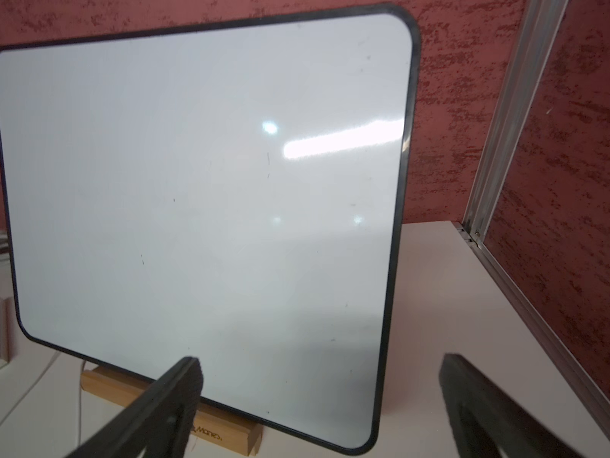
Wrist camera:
Operator question: is the wooden stand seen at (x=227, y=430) to the gripper's left in this view? (Y/N) Y
Find the gripper-frame vertical offset from the pointing axis to the wooden stand. down 5.9 inches
Is the gripper going to be short of the wooden stand even after moving 1 inch in the direction it points? (Y/N) Y
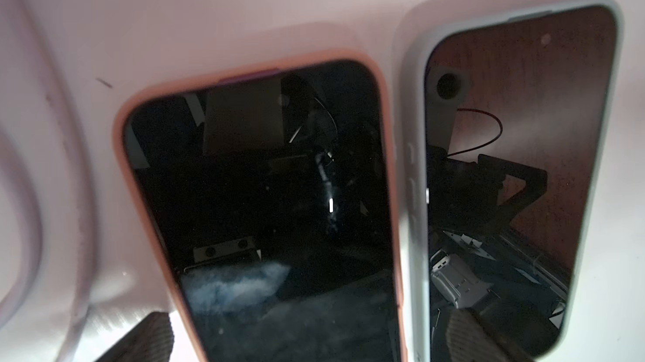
Operator question: is the phone seen at (x=254, y=153) to the gripper's left in this view? (Y/N) Y
Find the gripper-frame vertical offset from the pointing axis to the phone seen at (x=254, y=153). up 1.9 inches
Is the gripper going to be short of the phone seen at (x=254, y=153) even after moving 1.7 inches in the direction it points? (Y/N) N
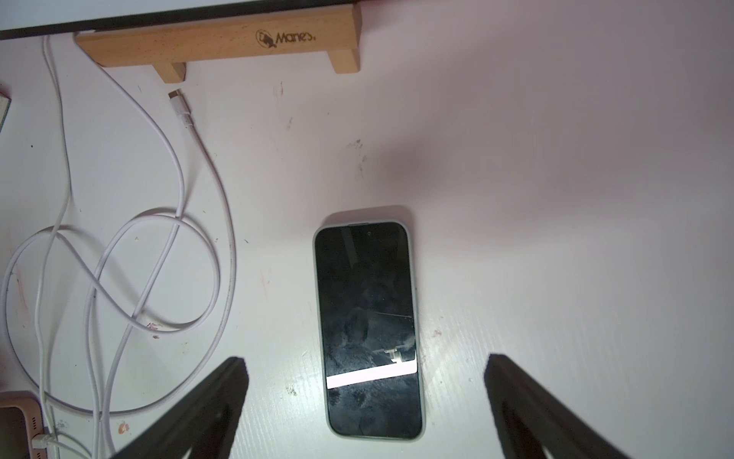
Operator question: is the wooden stand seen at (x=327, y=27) to the gripper's left in this view? (Y/N) Y
Find the gripper-frame vertical offset from the pointing axis to the wooden stand. up 4.6 inches
Is the gripper going to be short of the phone seen at (x=360, y=252) even after moving 2 inches in the direction it points? (Y/N) Y
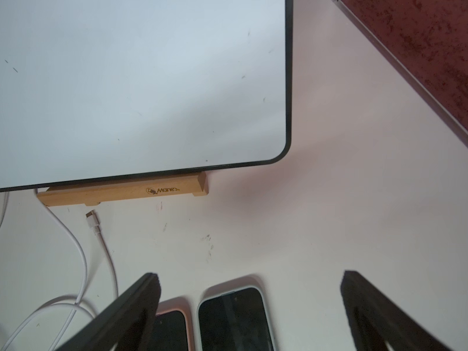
Operator question: is the wooden stand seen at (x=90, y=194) to the gripper's left in this view? (Y/N) Y
Find the gripper-frame vertical offset from the pointing axis to the phone seen at (x=234, y=325). down 5.2 inches
Is the gripper going to be short of the phone seen at (x=234, y=325) even after moving 4 inches in the direction it points? (Y/N) N
